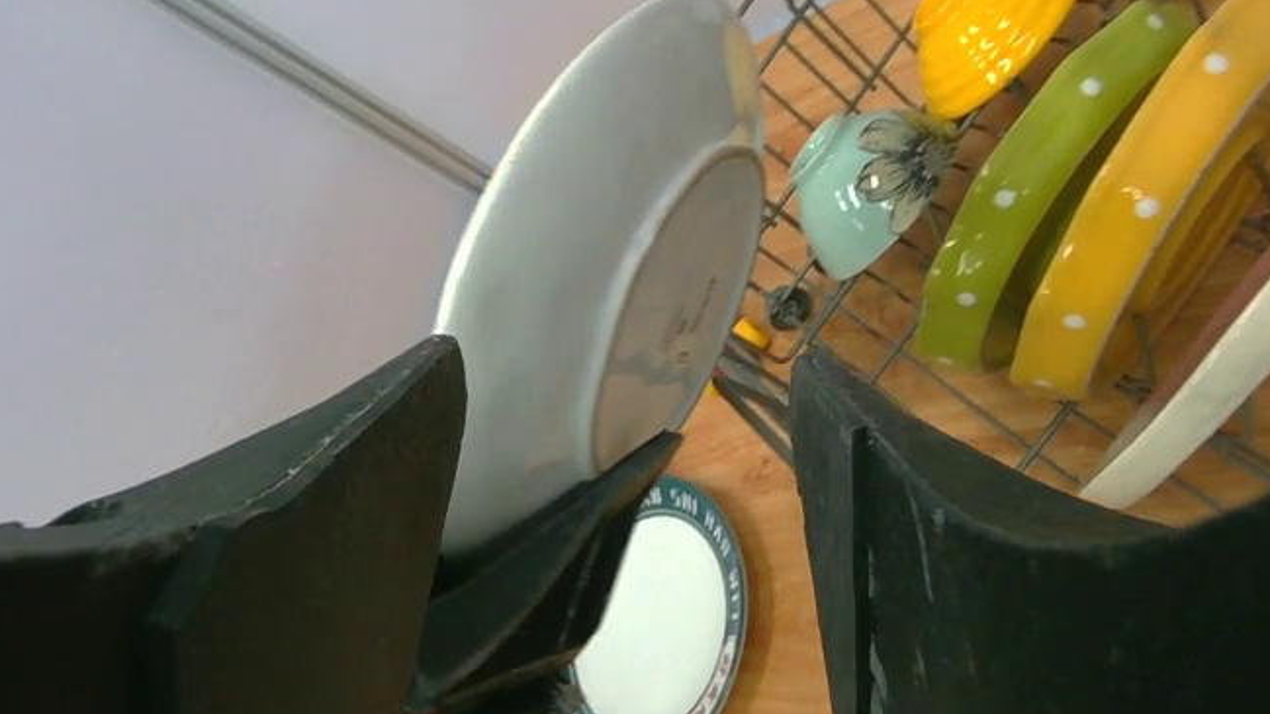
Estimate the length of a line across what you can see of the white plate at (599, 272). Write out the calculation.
Real size ≈ 18.5 cm
Opposite edges: (477, 544), (725, 2)
Apparent size = sqrt((725 - 477)^2 + (544 - 2)^2) = 596 px
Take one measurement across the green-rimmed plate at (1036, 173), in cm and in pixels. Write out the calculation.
Real size ≈ 16.8 cm
Opposite edges: (939, 361), (1143, 0)
Apparent size = sqrt((1143 - 939)^2 + (361 - 0)^2) = 415 px
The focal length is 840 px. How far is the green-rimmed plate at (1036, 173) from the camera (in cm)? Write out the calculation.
Depth = focal length * real size / apparent size = 840 * 16.8 / 415 = 34.0 cm
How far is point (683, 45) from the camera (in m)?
0.25
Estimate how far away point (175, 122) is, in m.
0.82
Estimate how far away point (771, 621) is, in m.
0.54
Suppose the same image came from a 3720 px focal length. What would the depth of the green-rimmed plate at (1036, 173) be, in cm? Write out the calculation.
Depth = focal length * real size / apparent size = 3720 * 16.8 / 415 = 150.6 cm
